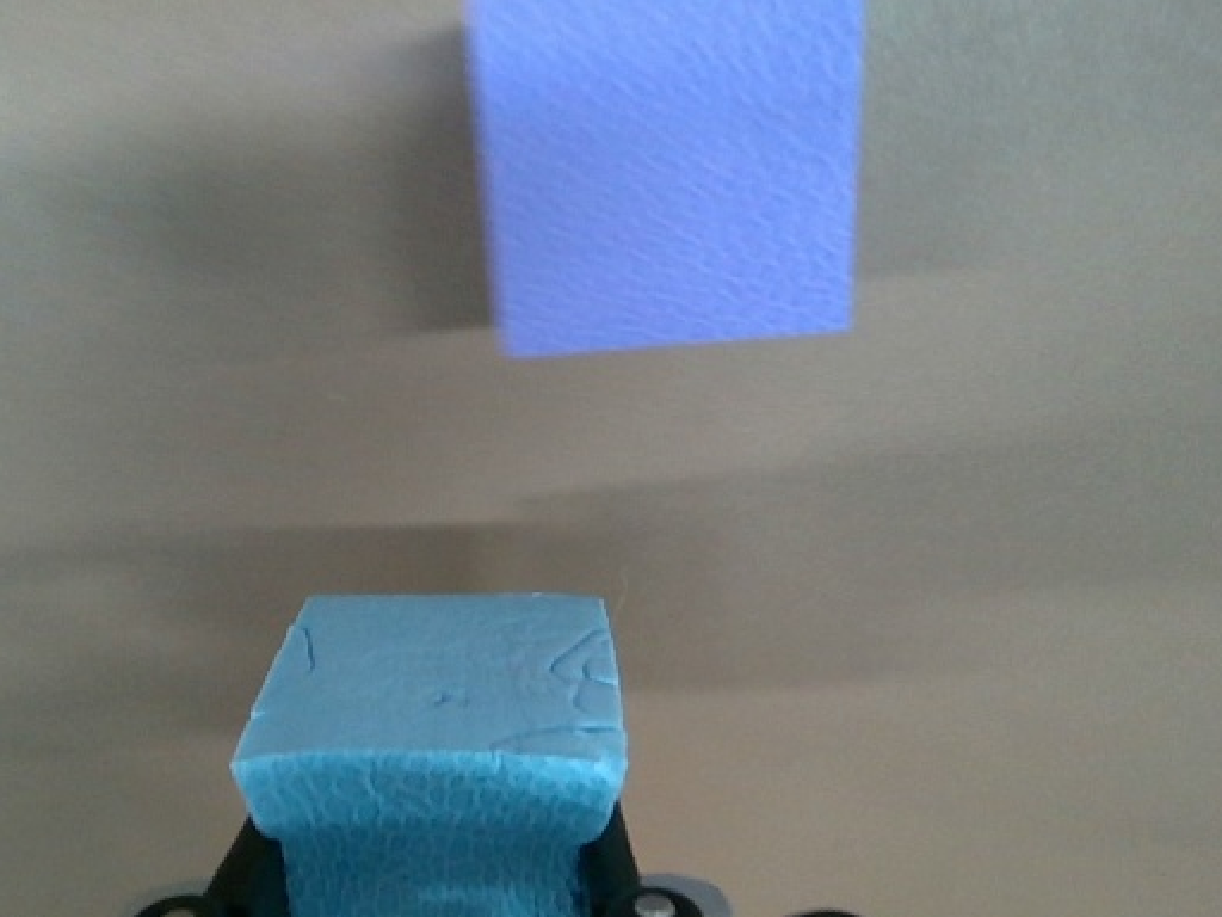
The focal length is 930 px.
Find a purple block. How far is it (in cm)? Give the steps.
Position in the image: (664, 144)
Edges: (480, 169), (860, 131)
Size in pixels = sqrt((860 - 480)^2 + (169 - 131)^2) = 382 px
True size ≈ 6.1 cm
Depth = focal length * true size / size in pixels = 930 * 6.1 / 382 = 14.9 cm
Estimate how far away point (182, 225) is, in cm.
21.8
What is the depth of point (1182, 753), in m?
0.262
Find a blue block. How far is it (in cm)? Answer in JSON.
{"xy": [435, 820], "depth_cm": 13.5}
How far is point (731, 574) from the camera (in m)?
0.247
